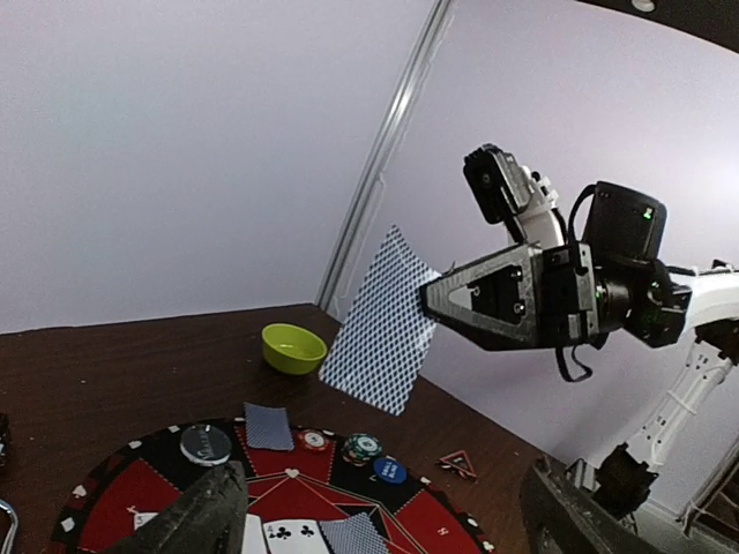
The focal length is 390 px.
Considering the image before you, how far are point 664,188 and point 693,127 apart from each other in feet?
0.47

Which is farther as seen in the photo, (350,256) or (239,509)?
(350,256)

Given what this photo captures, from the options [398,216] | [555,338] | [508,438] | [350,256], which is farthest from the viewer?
[350,256]

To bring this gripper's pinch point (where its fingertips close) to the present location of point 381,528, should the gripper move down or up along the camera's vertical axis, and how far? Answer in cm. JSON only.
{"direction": "down", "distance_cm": 22.2}

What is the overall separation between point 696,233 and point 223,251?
2.928 ft

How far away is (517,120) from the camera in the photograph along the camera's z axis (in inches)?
29.08

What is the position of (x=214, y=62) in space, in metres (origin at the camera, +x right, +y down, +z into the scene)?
(-0.259, -0.353, 0.499)

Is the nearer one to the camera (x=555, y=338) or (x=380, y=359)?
(x=380, y=359)

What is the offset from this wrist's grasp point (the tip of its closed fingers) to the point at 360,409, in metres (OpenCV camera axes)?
(-0.033, 0.145, 0.525)

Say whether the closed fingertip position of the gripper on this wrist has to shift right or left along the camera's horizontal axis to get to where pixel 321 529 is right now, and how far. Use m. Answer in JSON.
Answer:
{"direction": "left", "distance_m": 0.064}

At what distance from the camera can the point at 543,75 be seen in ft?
2.28

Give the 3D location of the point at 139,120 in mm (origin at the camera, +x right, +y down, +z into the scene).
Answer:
(-346, -242, 449)

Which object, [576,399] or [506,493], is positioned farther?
[576,399]

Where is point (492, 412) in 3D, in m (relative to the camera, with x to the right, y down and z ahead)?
(0.238, 0.263, 0.778)

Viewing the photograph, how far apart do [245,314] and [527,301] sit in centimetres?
65.5

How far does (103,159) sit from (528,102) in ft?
2.59

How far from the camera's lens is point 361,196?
3.087 ft

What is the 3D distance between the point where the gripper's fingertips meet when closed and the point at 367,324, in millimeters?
108

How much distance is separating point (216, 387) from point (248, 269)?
305mm

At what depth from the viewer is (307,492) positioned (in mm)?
406

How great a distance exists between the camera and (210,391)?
1.656ft

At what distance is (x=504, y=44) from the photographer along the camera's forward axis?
0.74m

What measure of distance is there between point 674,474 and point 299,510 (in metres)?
0.72

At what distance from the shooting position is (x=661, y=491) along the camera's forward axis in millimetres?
585

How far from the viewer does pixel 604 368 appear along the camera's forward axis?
663 millimetres

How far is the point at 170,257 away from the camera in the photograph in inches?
23.56

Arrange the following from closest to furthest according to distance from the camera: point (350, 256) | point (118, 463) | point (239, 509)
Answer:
point (239, 509) → point (118, 463) → point (350, 256)
